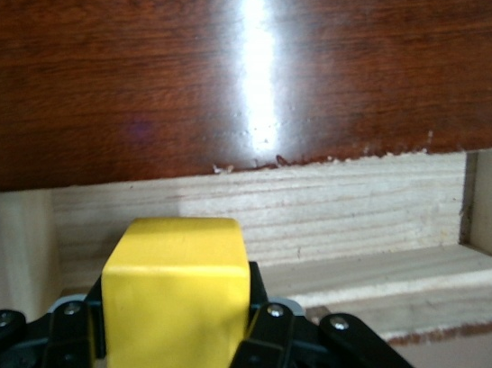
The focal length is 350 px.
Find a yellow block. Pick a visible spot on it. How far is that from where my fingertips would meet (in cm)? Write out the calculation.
Where the fingertips would meet: pixel (185, 280), depth: about 16.4 cm
Yellow block: pixel (177, 273), depth: about 11.9 cm
Ahead = object depth - fingertip depth = 11.9 - 16.4 = -4.5 cm
Right of the fingertips: about 0.0 cm
Down from the fingertips: about -1.8 cm
Straight-line distance = sqrt(ahead^2 + right^2 + down^2) = sqrt((-4.5)^2 + 0.0^2 + (-1.8)^2) = 4.8 cm
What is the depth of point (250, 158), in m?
0.145
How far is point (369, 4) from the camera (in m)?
0.145
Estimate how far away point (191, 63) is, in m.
0.137
